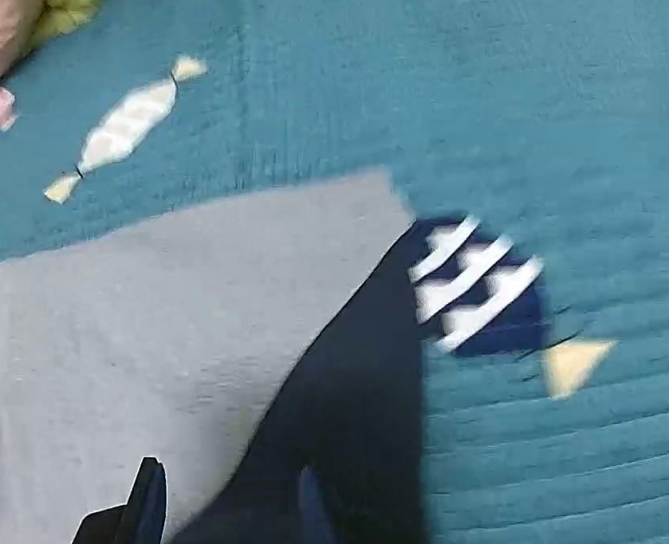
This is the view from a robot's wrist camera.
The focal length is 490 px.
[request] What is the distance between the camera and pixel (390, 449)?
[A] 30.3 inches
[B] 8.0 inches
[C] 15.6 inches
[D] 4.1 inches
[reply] B
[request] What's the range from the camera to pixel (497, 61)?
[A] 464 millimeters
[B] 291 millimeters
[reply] B
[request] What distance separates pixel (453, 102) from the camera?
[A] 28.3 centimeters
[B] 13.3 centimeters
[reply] A
